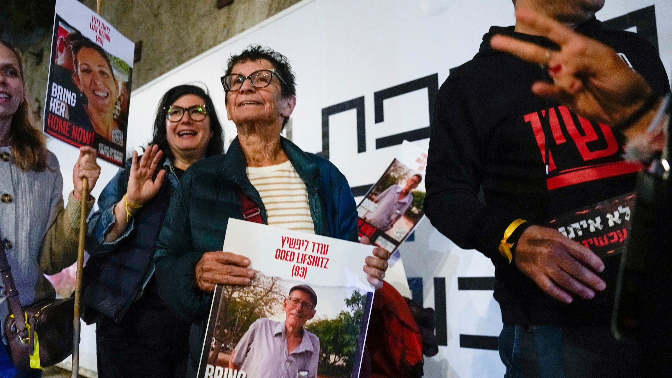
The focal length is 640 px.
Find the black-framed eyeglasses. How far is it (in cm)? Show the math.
Pixel: (254, 79)
Edges: (221, 83), (281, 77)
Size in the image = sqrt((281 - 221)**2 + (83 - 77)**2) = 60 px
Physical size ~ 15.1 cm
Depth = focal length * physical size / size in the image = 640 * 15.1 / 60 = 161.1 cm
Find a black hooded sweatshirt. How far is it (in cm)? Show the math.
Pixel: (517, 172)
Edges: (517, 324), (533, 36)
Size in the image = sqrt((533 - 517)**2 + (324 - 36)**2) = 288 px
Physical size ~ 57.4 cm
Depth = focal length * physical size / size in the image = 640 * 57.4 / 288 = 127.6 cm
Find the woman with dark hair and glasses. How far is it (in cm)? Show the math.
Pixel: (258, 185)
Edges: (189, 369), (288, 64)
Size in the image = sqrt((288 - 189)**2 + (369 - 64)**2) = 321 px
Physical size ~ 77.0 cm
Depth = focal length * physical size / size in the image = 640 * 77.0 / 321 = 153.5 cm
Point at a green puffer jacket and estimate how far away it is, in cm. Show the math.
Pixel: (220, 205)
Edges: (156, 273), (331, 162)
Size in the image = sqrt((331 - 156)**2 + (273 - 162)**2) = 207 px
Physical size ~ 49.1 cm
Depth = focal length * physical size / size in the image = 640 * 49.1 / 207 = 151.8 cm
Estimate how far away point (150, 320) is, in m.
1.83
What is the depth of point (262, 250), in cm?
136.3
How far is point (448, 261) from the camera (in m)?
2.32
